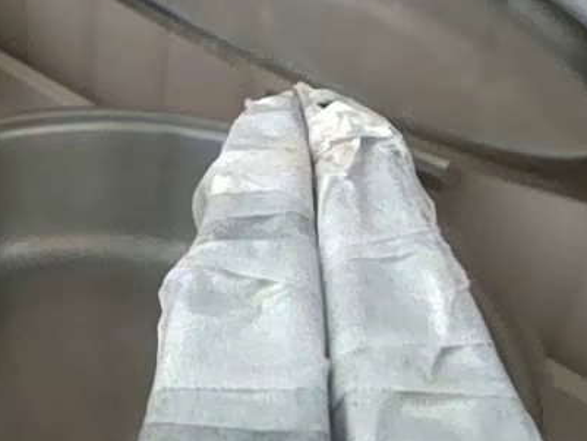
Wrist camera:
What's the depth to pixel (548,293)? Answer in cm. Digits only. 48.8
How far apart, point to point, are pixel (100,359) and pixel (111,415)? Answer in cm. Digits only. 3.1
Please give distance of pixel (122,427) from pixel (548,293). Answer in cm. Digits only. 22.4
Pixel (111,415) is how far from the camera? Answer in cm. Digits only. 43.4
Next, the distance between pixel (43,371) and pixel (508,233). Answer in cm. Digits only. 24.2
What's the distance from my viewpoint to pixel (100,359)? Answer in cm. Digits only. 45.3
